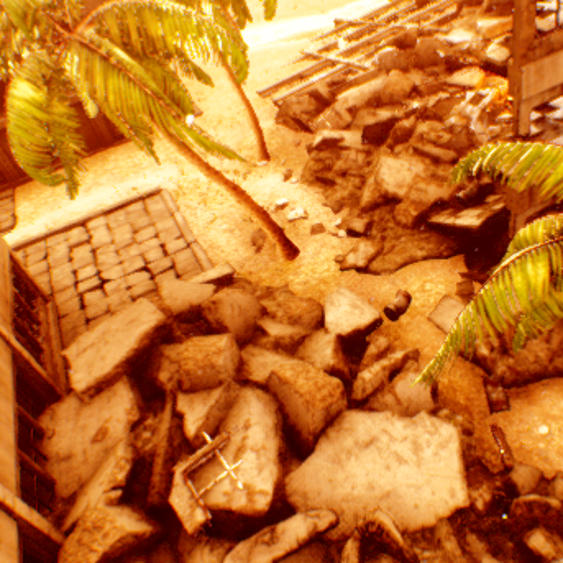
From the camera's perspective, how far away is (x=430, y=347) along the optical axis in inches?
564

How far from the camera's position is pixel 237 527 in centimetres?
1089

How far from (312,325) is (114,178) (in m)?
16.8

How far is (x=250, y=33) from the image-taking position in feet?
162

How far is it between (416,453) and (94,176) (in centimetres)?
2307

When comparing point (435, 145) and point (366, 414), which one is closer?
point (366, 414)

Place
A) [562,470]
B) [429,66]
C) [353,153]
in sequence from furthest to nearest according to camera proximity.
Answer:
[429,66] > [353,153] > [562,470]

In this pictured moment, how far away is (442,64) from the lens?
26049mm

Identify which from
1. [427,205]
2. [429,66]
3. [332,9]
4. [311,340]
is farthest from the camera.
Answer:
[332,9]

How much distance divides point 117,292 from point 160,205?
5.32 metres

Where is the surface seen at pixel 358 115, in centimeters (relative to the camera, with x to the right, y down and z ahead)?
(392, -815, 2523)

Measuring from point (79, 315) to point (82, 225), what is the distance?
19.9ft

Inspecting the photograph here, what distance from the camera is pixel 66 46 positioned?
1486 centimetres

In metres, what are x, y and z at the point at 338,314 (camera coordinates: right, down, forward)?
(1.75, 0.93, 15.02)

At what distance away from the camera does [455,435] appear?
12.0 metres

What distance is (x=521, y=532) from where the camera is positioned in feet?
34.0

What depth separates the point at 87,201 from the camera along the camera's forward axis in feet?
86.1

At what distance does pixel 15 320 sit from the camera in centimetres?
1620

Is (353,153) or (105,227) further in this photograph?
(105,227)

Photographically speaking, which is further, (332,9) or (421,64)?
(332,9)

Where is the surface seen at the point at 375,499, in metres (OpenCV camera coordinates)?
(2.06, 4.62, 11.11)

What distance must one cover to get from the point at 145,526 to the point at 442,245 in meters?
11.5

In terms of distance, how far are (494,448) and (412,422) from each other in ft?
7.26
